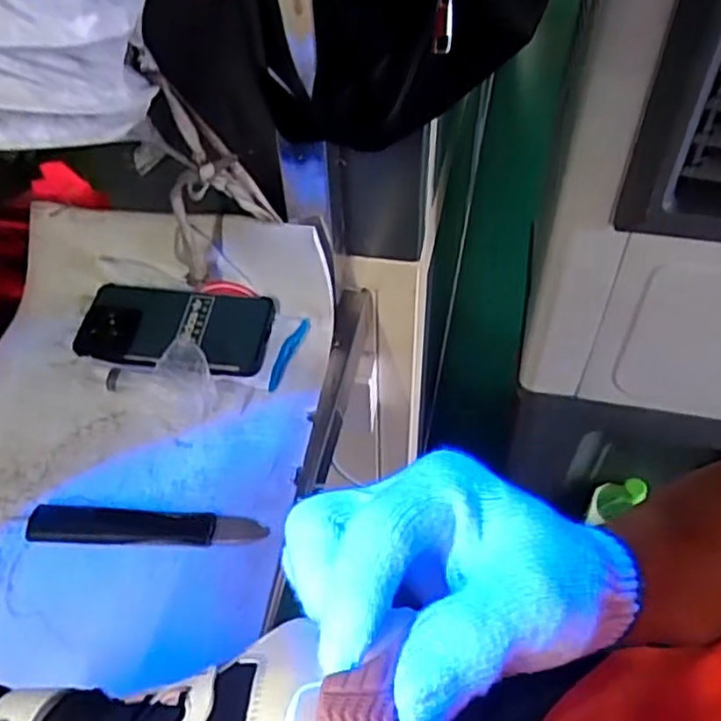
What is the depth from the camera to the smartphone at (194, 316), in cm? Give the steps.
Edges: (82, 320), (268, 339)
Physical size across the view ≈ 16.2 cm
Size in pixels = √((268 - 82)² + (339 - 320)²) = 187 px
Focal length ≈ 690 px
Depth = focal length × physical size / size in pixels = 690 × 16.2 / 187 = 59.8 cm
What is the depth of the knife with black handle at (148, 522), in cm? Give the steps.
Edges: (27, 522), (269, 533)
Physical size across the view ≈ 17.3 cm
Size in pixels = √((269 - 27)² + (533 - 522)²) = 242 px
Depth = focal length × physical size / size in pixels = 690 × 17.3 / 242 = 49.3 cm
